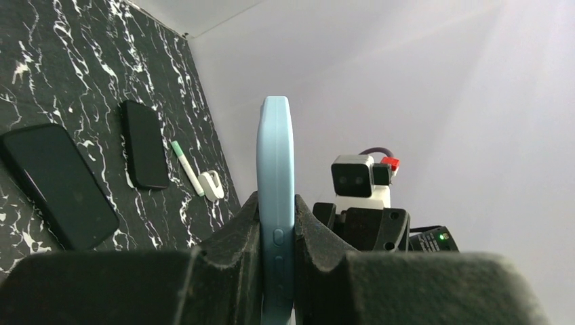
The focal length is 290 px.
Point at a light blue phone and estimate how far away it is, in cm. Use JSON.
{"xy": [276, 186], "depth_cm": 9.9}
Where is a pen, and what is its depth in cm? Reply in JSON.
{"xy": [176, 148], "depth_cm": 57.0}
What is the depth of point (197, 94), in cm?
74.3
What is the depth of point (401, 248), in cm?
25.7
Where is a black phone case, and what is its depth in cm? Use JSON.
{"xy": [152, 179], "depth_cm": 47.6}
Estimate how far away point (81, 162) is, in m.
0.36
